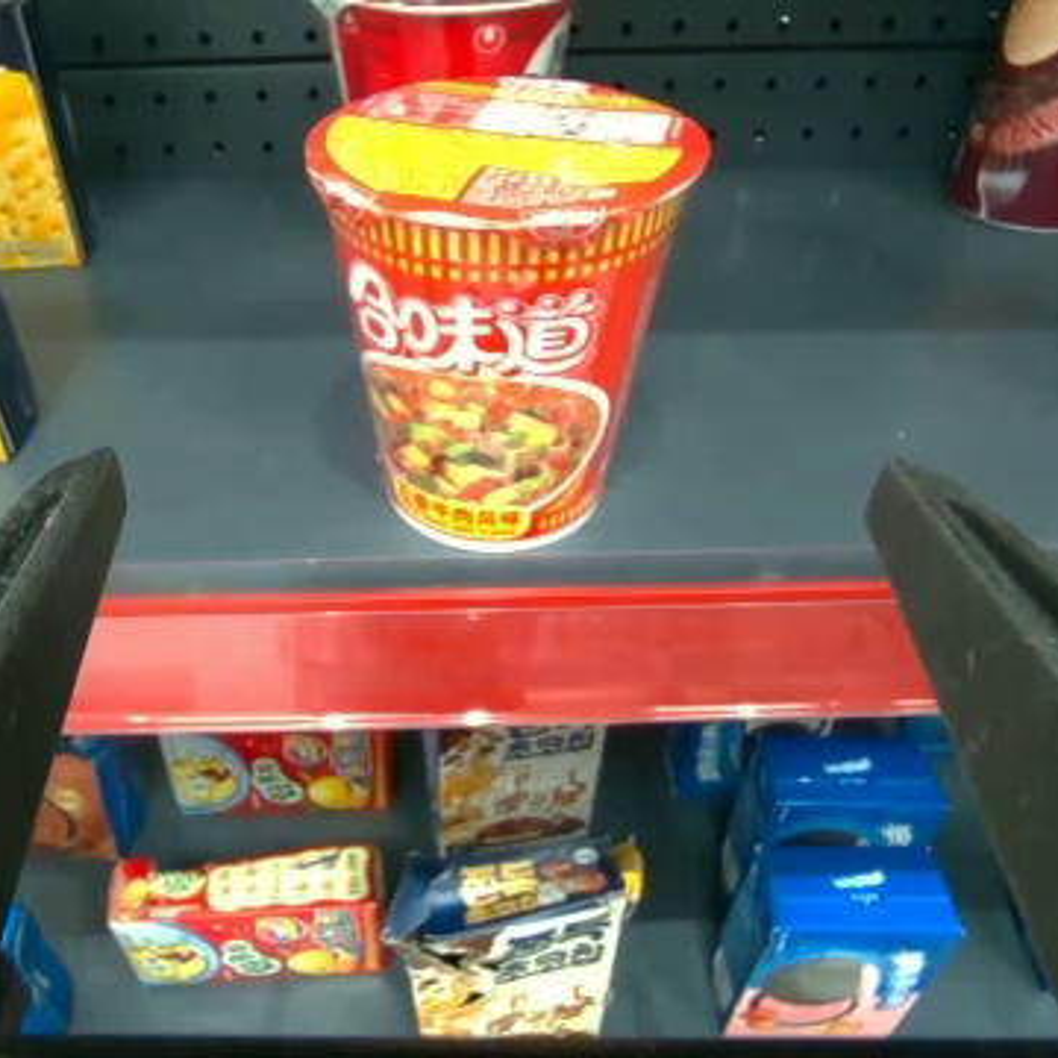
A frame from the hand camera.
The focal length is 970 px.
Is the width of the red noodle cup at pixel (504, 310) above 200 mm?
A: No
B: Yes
A
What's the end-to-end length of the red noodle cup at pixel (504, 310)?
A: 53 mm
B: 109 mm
B
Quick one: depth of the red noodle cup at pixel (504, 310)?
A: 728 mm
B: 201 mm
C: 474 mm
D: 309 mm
B
